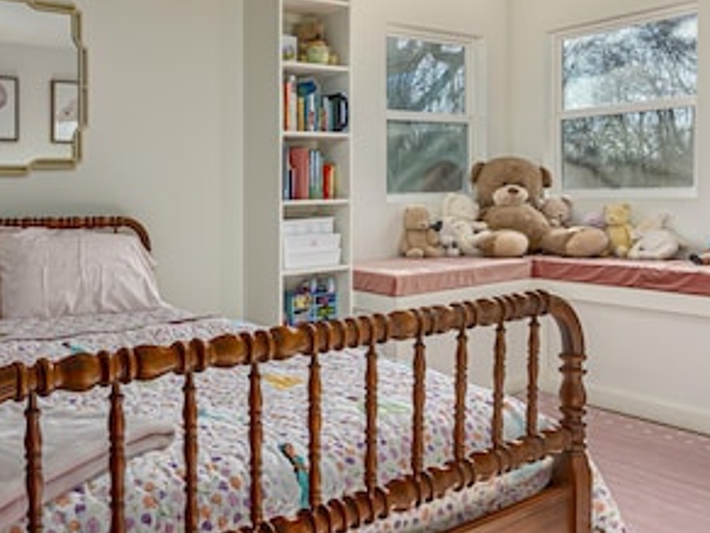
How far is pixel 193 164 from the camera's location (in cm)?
383

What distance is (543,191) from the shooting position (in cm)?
515

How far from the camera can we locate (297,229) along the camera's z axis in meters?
4.03

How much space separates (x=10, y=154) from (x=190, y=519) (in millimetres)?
2438

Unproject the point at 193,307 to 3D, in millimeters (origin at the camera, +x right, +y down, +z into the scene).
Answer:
(-783, 199, 3878)

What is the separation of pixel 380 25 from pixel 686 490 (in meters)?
2.85

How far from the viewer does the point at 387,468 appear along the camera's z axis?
1.66 meters

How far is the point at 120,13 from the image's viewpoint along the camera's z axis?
11.7 feet

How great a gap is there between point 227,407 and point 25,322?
1.32m

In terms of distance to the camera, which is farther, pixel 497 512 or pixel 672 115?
pixel 672 115

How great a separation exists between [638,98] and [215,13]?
245cm

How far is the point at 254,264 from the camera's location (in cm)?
401

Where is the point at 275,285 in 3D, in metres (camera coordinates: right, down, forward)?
(-0.39, 0.09, 3.90)

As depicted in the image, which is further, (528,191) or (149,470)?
(528,191)

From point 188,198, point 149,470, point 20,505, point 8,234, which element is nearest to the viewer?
point 20,505

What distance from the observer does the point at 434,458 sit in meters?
1.76

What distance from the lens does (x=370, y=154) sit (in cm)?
476

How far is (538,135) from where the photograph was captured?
5324 millimetres

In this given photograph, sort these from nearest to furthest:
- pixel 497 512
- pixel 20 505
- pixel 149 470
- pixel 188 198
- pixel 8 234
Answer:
1. pixel 20 505
2. pixel 149 470
3. pixel 497 512
4. pixel 8 234
5. pixel 188 198

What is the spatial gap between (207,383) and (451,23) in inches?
143

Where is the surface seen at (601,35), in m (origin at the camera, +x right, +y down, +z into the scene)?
(1.39, -1.33, 5.07)

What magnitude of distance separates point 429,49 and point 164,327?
9.68 feet
